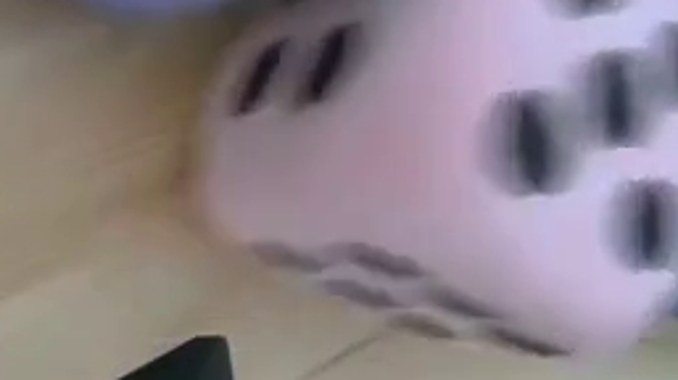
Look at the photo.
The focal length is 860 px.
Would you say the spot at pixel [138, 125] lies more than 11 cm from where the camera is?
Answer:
Yep
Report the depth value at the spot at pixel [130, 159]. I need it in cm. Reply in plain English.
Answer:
The depth of the spot at pixel [130, 159] is 18.7 cm.
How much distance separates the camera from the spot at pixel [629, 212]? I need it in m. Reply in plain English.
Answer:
The z-distance from the camera to the spot at pixel [629, 212] is 0.152 m.
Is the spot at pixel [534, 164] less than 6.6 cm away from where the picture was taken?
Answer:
Nope
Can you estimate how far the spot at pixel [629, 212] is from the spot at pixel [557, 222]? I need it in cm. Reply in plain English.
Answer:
The vector from the spot at pixel [557, 222] to the spot at pixel [629, 212] has a length of 1.8 cm.
